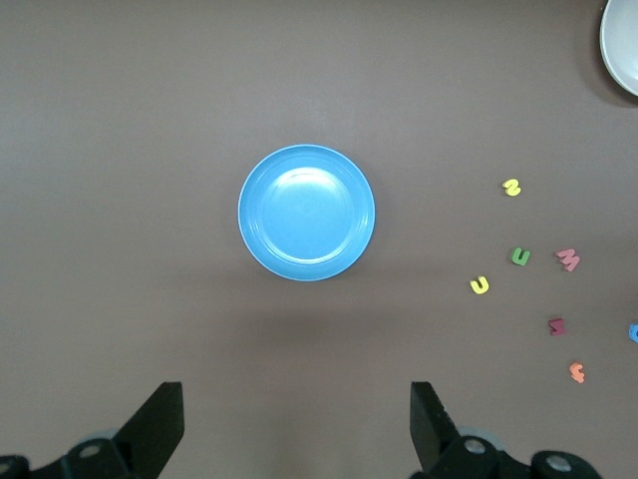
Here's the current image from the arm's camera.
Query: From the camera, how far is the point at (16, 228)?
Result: 58.3 centimetres.
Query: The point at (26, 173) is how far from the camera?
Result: 57.1 centimetres.
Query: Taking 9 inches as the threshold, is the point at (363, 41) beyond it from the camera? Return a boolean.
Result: True
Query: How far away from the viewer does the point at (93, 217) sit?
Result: 58.1 centimetres.
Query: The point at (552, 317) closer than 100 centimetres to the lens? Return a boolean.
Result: True
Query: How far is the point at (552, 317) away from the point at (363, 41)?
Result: 51.2 centimetres.
